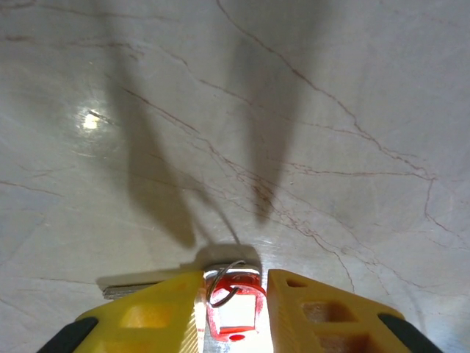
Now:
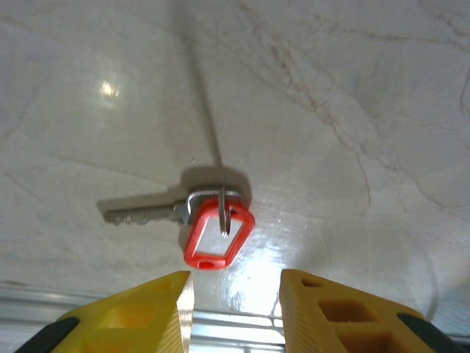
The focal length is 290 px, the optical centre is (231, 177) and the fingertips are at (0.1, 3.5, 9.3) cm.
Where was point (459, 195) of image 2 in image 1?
[434, 277]
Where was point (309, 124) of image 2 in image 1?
[292, 238]
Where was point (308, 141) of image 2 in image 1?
[291, 250]
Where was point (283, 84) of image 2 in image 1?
[266, 211]
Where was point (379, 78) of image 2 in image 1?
[352, 201]
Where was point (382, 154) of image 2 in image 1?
[361, 254]
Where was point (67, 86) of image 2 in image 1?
[62, 225]
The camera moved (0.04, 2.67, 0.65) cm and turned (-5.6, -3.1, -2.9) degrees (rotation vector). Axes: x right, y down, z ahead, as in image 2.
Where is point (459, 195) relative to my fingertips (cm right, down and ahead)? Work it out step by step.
Same point in image 1: (434, 277)
Lens distortion: small
Corrected for the turn = (434, 277) rotated by (5.6, 3.1, 2.9) degrees = (447, 260)
Parallax in y = 260 − 195 = 65 px
Pixels from centre = 260 − 177 = 83 px
Depth = (focal length × move down − pixels from centre × move ahead) ÷ parallax = (290 × 2.67 − 83 × 0.65) ÷ 65 = (774.3 − 53.95) ÷ 65 = 720.35 ÷ 65 = 11.1 cm
Right of the camera = (x − centre x) × depth ÷ focal length = (459 − 231) × 11.1 ÷ 290 = 8.7 cm
Down from the camera = (y − centre y) × depth ÷ focal length = (195 − 177) × 11.1 ÷ 290 = 0.7 cm
Offset = (right, down, depth) − fingertips = (8.7, 0.7, 11.1) − (0.1, 3.5, 9.3) = (8.6, -2.8, 1.8) cm
If I closed now, would that point be between the fingertips? no
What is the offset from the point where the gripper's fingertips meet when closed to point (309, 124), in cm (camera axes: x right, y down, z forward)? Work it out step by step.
Same point in image 1: (292, 238)
Lens distortion: small
Corrected for the turn = (292, 238) rotated by (5.6, 3.1, 2.9) degrees = (305, 213)
Parallax in y = 213 − 124 = 89 px
Pixels from centre = 213 − 177 = 36 px
Depth = (focal length × move down − pixels from centre × move ahead) ÷ parallax = (290 × 2.67 − 36 × 0.65) ÷ 89 = (774.3 − 23.4) ÷ 89 = 750.9 ÷ 89 = 8.4 cm
Right of the camera = (x − centre x) × depth ÷ focal length = (309 − 231) × 8.4 ÷ 290 = 2.3 cm
Down from the camera = (y − centre y) × depth ÷ focal length = (124 − 177) × 8.4 ÷ 290 = -1.5 cm
Offset = (right, down, depth) − fingertips = (2.3, -1.5, 8.4) − (0.1, 3.5, 9.3) = (2.2, -5.0, -0.9) cm
If I closed now, would that point be between the fingertips? no
